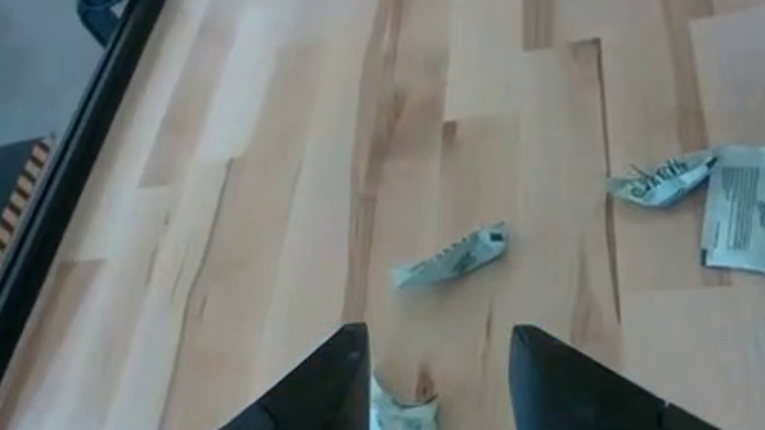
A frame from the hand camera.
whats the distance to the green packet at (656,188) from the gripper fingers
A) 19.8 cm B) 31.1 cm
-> A
